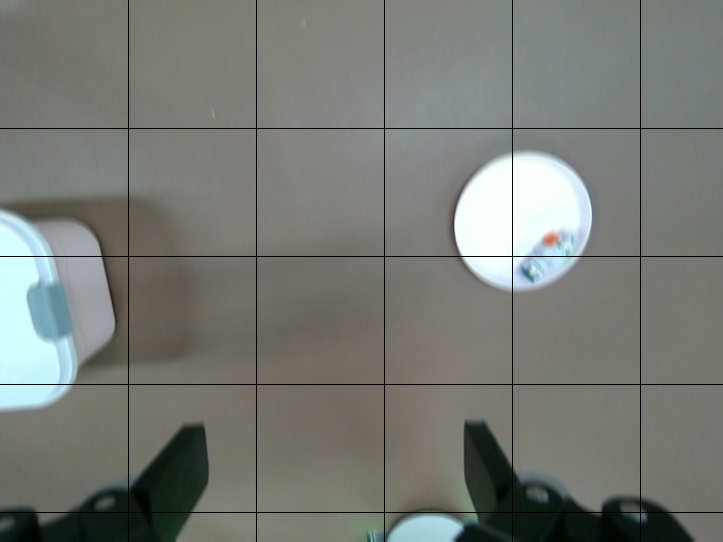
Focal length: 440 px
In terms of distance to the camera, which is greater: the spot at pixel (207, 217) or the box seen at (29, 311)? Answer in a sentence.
The farther one is the spot at pixel (207, 217).
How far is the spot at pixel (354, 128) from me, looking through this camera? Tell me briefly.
Around 587 mm.
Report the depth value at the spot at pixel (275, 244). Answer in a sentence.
It's 625 mm away.
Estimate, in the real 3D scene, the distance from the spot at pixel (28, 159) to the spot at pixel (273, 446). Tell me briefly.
Roughly 553 mm in a straight line.
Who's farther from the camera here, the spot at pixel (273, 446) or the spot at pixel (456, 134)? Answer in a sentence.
I think the spot at pixel (273, 446).
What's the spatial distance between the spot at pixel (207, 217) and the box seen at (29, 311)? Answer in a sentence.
My estimate is 236 mm.
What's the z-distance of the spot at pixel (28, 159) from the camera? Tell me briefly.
Around 606 mm.
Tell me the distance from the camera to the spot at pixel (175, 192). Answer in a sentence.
Its depth is about 612 mm.
